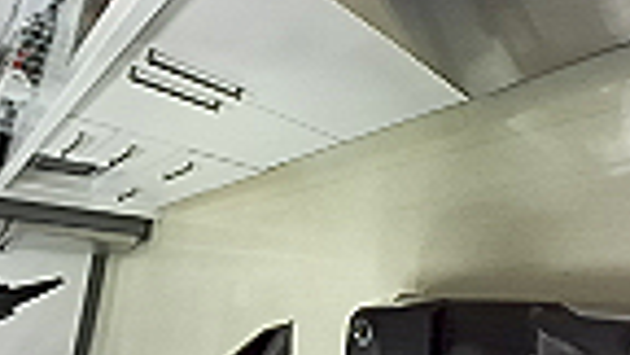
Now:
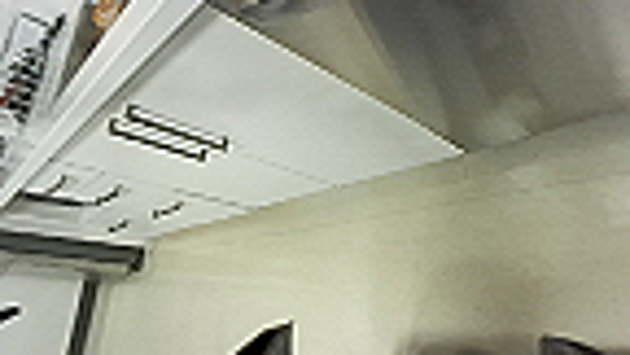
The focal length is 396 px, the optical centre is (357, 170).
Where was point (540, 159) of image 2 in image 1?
[538, 103]
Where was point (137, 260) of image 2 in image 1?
[146, 230]
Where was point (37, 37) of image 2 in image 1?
[45, 2]
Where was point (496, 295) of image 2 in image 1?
[497, 231]
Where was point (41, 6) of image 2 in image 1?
out of view
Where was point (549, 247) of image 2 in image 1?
[546, 183]
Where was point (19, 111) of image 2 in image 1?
[32, 73]
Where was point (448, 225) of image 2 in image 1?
[451, 171]
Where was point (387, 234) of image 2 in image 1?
[392, 184]
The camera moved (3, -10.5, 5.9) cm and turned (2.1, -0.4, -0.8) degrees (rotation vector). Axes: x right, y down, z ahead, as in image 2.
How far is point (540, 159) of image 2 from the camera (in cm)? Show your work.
Match in image 1: (538, 103)
Lens distortion: small
With the camera's turn undone = (538, 103) rotated by (-2.1, 0.4, 0.8) degrees = (541, 120)
Disparity in y = 120 - 159 = -39 px
Pixels from centre = 120 - 170 = -50 px
Depth = (focal length * move down - pixels from centre * move ahead) / disparity = (396 * (-10.5) - (-50) * 5.9) / (-39) = (-4158 - (-295)) / (-39) = -3863 / (-39) = 99.1 cm
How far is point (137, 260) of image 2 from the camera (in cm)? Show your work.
Match in image 1: (146, 230)
Lens distortion: small
With the camera's turn undone = (146, 230) rotated by (-2.1, 0.4, 0.8) degrees = (147, 242)
Disparity in y = 242 - 260 = -18 px
Pixels from centre = 242 - 170 = 72 px
Depth = (focal length * move down - pixels from centre * move ahead) / disparity = (396 * (-10.5) - 72 * 5.9) / (-18) = (-4158 - 424.8) / (-18) = -4582.8 / (-18) = 254.6 cm
